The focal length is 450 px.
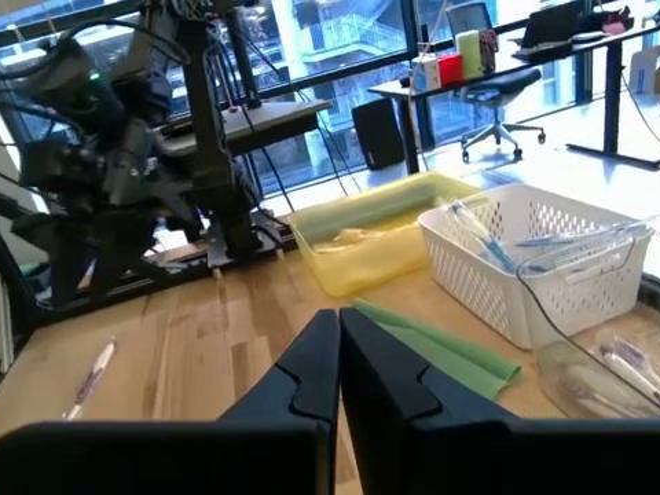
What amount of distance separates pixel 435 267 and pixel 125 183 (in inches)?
13.80

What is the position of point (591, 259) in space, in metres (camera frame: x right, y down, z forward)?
(0.215, 0.010, 0.380)

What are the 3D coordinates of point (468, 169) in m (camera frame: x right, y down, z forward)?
(1.024, -0.580, 3.398)

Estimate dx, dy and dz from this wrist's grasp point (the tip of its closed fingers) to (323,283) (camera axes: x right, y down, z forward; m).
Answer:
(-0.013, 0.029, 0.479)

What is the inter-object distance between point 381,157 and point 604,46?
1.58m

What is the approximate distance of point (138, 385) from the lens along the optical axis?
1.623 ft

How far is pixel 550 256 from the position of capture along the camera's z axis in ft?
1.21

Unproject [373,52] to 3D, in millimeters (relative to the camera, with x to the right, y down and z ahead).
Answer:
(338, -1546, 3560)

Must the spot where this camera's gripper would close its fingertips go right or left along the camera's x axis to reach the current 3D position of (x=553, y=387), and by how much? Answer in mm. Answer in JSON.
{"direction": "right", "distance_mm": 176}

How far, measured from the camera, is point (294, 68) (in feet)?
11.44

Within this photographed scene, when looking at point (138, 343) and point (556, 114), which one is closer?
point (138, 343)

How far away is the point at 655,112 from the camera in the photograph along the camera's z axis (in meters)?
3.54

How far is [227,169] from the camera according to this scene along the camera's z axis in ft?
2.21

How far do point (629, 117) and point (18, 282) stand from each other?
4.14 metres

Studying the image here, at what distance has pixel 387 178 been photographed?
3424mm

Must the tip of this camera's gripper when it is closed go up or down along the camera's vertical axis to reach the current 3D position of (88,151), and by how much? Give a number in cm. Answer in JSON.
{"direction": "up", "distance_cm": 10.5}

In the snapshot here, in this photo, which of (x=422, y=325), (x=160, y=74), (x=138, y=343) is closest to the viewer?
(x=422, y=325)

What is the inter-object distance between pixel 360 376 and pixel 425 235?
1.497 ft

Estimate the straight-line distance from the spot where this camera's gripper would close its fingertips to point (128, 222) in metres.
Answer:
0.34

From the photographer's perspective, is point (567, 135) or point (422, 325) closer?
point (422, 325)

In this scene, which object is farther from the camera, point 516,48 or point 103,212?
point 516,48

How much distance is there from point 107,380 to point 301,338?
20.52 inches

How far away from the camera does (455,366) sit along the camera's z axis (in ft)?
1.33

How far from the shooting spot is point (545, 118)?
3.95m

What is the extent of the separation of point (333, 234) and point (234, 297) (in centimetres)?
19.4

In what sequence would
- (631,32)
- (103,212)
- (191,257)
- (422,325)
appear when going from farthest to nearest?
(631,32) → (191,257) → (422,325) → (103,212)

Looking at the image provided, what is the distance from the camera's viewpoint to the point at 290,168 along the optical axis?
11.753 ft
